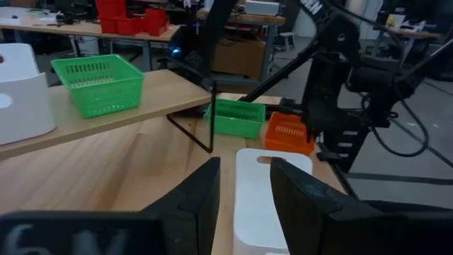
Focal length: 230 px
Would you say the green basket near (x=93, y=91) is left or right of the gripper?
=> Left.
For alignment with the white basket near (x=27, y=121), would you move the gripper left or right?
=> Left.
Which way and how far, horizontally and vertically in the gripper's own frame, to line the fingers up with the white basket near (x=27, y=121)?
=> Left by 26.3 cm, down by 3.2 cm.
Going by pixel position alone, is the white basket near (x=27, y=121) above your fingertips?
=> Yes.
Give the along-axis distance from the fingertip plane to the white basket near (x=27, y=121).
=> 17.3 cm.
